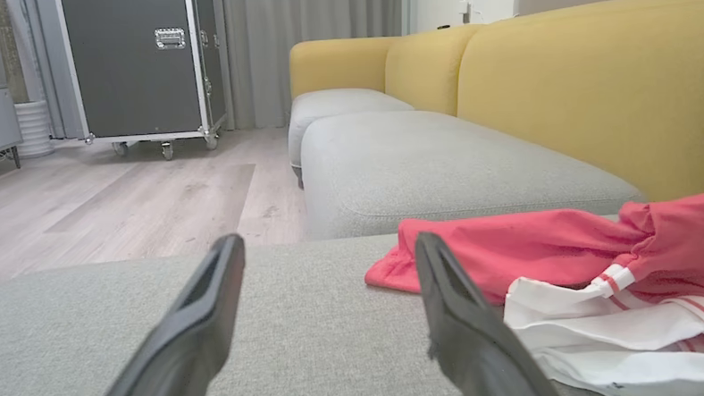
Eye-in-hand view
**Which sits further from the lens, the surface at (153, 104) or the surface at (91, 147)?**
The farther one is the surface at (91, 147).

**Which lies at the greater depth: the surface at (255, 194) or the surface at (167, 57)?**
The surface at (167, 57) is the more distant one.

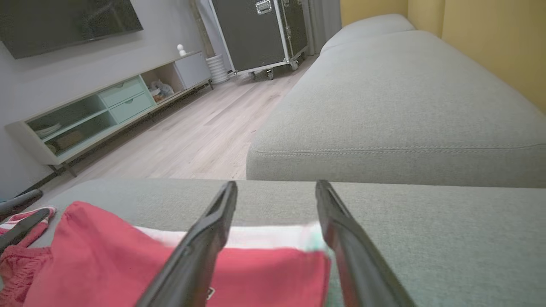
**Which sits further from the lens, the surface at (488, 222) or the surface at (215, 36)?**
The farther one is the surface at (215, 36).

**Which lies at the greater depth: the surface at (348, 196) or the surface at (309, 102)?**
The surface at (309, 102) is the more distant one.

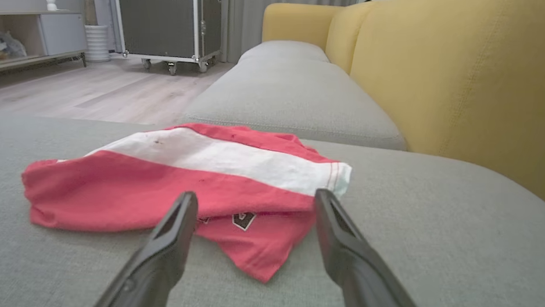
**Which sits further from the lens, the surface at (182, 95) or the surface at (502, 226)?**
The farther one is the surface at (182, 95).

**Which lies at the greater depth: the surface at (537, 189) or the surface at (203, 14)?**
The surface at (203, 14) is the more distant one.

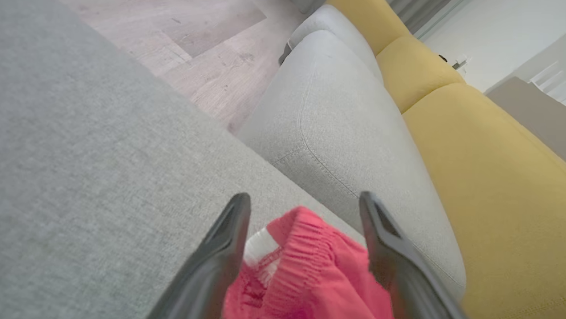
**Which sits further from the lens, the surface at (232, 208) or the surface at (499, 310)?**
The farther one is the surface at (499, 310).

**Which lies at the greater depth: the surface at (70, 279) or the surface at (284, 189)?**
The surface at (284, 189) is the more distant one.

